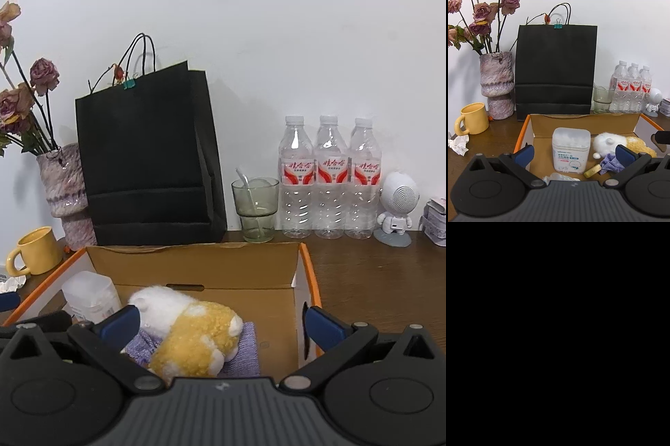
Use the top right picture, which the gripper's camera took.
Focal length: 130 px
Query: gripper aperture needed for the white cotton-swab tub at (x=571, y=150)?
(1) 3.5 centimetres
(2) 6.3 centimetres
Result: 2
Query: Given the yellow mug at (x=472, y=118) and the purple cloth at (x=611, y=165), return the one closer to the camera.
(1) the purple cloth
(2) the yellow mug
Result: 1
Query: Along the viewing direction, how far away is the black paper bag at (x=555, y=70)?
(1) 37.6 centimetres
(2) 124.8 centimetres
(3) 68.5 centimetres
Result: 1
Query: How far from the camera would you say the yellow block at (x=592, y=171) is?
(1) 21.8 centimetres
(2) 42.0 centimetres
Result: 1
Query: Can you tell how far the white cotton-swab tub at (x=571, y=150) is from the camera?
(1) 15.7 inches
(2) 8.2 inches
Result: 2
